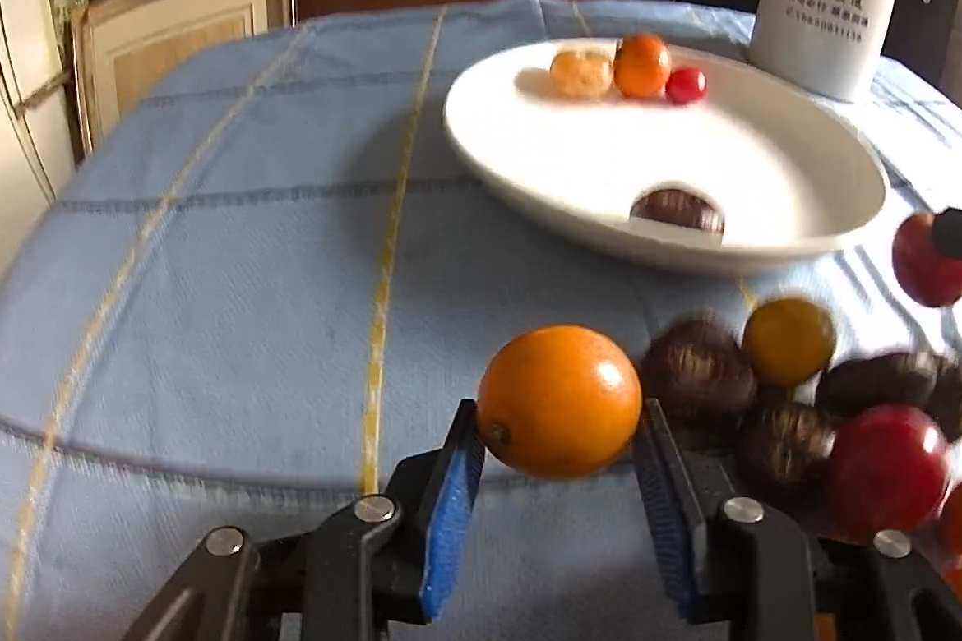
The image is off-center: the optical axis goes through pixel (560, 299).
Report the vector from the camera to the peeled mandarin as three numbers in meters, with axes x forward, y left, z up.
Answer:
[0.309, -0.016, 0.141]
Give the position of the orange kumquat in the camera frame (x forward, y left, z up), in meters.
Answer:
[0.099, -0.001, -0.022]
